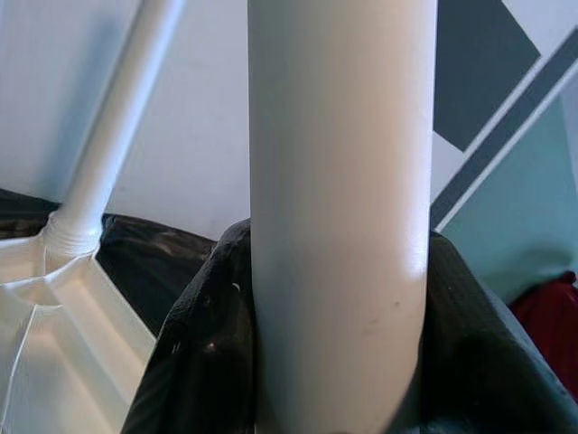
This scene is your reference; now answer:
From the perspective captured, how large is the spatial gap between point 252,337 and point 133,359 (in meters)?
0.316

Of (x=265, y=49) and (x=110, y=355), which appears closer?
(x=265, y=49)

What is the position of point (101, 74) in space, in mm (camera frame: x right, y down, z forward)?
(-239, -176, 450)

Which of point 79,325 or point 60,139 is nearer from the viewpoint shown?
point 79,325

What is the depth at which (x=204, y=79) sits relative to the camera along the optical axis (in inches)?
19.84

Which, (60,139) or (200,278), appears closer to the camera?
(200,278)

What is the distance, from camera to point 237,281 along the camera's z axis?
0.064 m

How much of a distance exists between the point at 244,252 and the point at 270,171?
1.8 cm

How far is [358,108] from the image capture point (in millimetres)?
57

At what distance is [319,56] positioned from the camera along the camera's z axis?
0.057 m

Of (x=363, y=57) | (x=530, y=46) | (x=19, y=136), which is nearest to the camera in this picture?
(x=363, y=57)

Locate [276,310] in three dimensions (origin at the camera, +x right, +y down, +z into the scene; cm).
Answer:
(-0.3, 1.6, 6.2)

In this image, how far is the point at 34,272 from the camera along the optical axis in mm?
335

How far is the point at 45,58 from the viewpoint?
0.425 meters

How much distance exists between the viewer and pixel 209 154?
0.570m

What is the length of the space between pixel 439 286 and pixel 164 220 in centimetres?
58.2

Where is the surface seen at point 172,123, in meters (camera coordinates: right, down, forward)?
(-0.174, -0.133, 0.520)

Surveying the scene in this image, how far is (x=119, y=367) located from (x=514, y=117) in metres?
0.972

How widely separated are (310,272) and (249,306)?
13 mm

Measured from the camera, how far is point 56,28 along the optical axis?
1.356ft

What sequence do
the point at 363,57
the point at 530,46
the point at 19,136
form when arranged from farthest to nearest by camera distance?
the point at 530,46 → the point at 19,136 → the point at 363,57

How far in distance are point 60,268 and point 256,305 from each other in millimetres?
357

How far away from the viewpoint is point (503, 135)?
35.66 inches
